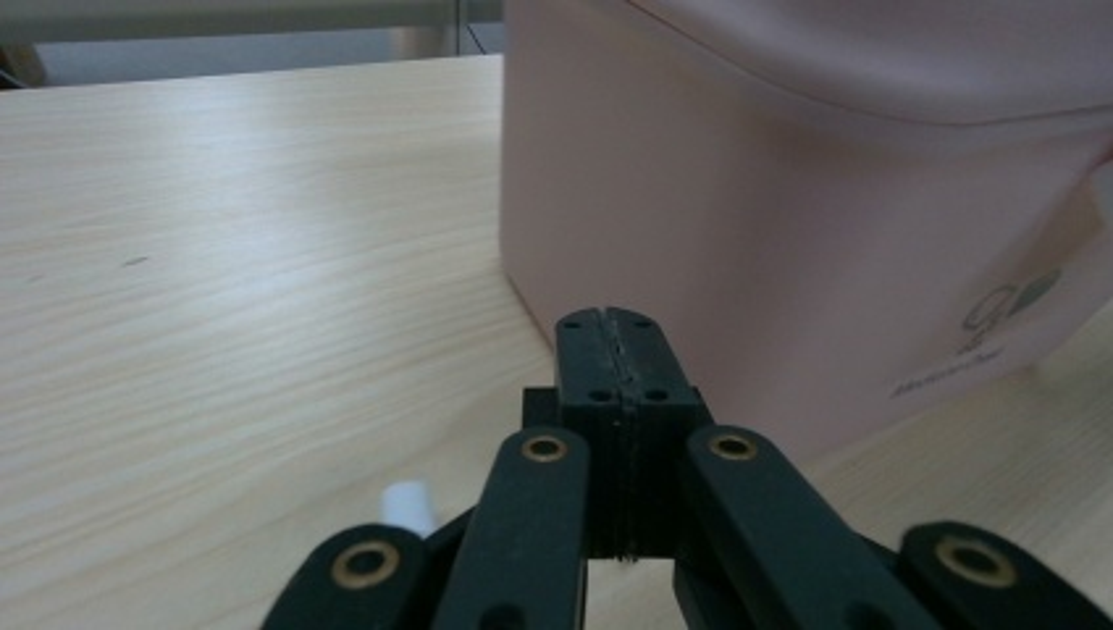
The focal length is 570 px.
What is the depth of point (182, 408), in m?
0.185
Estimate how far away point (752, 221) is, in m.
0.118
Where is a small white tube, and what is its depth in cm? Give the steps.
Position in the image: (402, 505)
Opposite edges: (381, 509), (431, 509)
Span in the image = 431 - 381 = 50 px
Physical span: about 1.3 cm
Distance from the camera = focal length * physical span / span in the image = 570 * 1.3 / 50 = 14.8 cm
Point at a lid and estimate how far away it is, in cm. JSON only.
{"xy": [941, 61], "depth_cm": 8.1}
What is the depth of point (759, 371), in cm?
13.3
